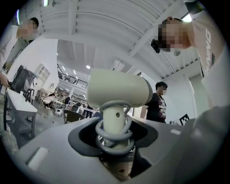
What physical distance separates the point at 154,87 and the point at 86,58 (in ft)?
24.419

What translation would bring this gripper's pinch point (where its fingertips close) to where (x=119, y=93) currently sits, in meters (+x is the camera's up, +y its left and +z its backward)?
(0.049, -0.001, 0.023)

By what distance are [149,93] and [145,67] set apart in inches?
76.51

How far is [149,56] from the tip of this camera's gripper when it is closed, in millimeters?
2028

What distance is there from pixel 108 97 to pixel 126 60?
5.704ft

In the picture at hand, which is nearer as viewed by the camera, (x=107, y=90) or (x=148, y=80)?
(x=107, y=90)

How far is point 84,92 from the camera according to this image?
20.031 feet

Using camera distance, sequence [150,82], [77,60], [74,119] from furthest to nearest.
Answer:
1. [77,60]
2. [150,82]
3. [74,119]

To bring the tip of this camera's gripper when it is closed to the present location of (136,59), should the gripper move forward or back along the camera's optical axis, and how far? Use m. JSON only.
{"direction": "forward", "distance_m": 1.345}

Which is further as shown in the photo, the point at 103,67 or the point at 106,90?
the point at 103,67

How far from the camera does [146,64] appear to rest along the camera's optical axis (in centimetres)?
164.2

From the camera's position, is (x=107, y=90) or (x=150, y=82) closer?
(x=107, y=90)

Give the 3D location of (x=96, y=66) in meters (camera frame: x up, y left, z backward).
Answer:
(3.269, 2.201, -6.575)

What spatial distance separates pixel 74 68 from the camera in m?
5.648

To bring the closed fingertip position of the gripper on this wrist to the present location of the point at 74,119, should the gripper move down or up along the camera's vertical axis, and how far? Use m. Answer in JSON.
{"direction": "down", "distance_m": 0.590}

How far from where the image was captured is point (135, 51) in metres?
1.213

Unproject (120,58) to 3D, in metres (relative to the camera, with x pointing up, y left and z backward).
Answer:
(0.972, -0.207, -1.473)

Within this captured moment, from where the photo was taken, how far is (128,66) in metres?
5.303

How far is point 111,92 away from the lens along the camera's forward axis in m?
0.085

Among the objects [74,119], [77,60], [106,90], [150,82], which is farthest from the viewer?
[77,60]

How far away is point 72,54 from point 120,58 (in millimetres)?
7435

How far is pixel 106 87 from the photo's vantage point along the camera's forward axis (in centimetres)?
8.4

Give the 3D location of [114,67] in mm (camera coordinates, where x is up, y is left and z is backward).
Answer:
(2468, -124, -5515)

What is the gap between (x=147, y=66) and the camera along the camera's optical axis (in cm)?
164.7

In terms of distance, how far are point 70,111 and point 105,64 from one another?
631.4 cm

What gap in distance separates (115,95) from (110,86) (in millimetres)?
17

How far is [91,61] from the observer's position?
6.166 meters
